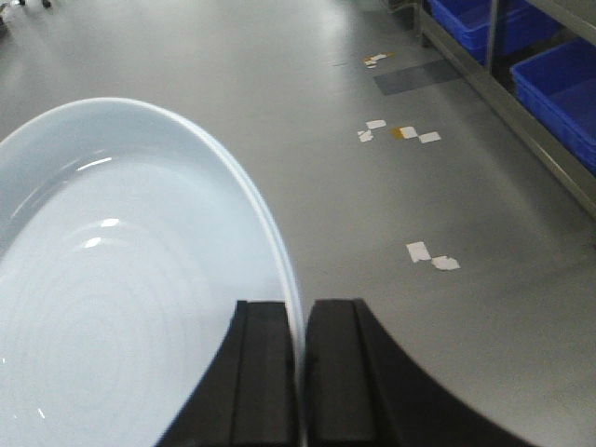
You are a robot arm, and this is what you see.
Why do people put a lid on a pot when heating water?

A lid traps heat and steam, so the water boils faster.

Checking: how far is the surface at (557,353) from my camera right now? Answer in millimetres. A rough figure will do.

1043

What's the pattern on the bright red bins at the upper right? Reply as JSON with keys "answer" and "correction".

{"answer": null, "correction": "The bins at the upper right are blue, not red."}

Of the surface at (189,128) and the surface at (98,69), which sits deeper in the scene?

surface at (98,69)

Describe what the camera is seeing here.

A dark gripper holds a round white dish above a smooth grey floor with small patches of white and yellowish tape or markings, and blue bins sit on a rack at the upper right.

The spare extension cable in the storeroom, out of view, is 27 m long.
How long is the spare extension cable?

The spare extension cable is 27 m long.

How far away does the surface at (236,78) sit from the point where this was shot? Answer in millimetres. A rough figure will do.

2213

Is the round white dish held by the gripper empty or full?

The visible inside of the dish looks empty.

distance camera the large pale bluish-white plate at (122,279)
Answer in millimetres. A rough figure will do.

191

